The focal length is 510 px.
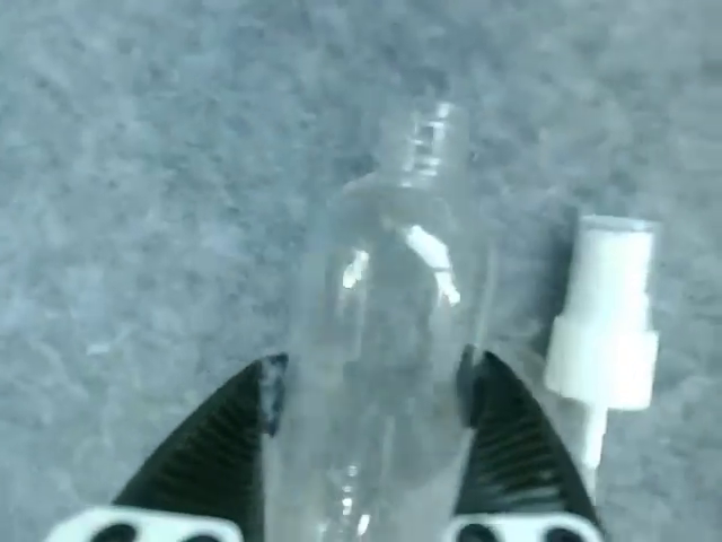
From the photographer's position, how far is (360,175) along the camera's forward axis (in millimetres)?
127

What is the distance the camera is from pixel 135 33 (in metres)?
0.13

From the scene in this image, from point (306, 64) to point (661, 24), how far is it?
8.3cm

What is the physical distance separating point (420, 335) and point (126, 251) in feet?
0.26

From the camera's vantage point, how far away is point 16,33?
129mm

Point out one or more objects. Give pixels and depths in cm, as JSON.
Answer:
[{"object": "uncapped bottle", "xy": [395, 260], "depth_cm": 12.1}]

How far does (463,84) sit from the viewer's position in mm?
122

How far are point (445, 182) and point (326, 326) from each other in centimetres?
4.6

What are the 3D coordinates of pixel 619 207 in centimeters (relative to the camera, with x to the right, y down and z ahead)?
(6.0, -1.6, 12.4)

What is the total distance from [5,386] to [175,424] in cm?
5.0

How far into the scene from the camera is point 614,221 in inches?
4.89

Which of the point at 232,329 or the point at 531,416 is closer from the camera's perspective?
the point at 531,416

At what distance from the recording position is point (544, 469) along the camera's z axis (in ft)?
0.29

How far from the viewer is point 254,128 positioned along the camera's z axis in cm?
12.7

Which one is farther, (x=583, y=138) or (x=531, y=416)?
(x=583, y=138)

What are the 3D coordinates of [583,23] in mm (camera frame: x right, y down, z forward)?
(49, -58, 118)

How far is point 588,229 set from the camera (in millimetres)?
122
